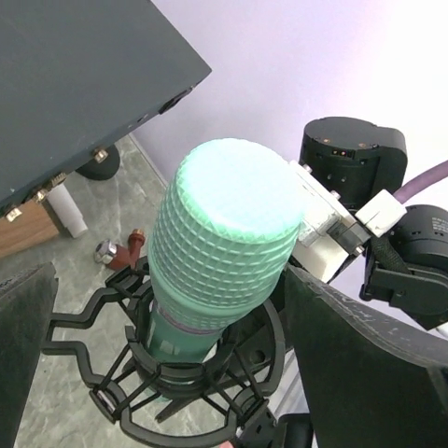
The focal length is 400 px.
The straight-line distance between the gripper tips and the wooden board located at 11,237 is 0.445 m.
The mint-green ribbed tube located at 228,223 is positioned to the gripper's right.
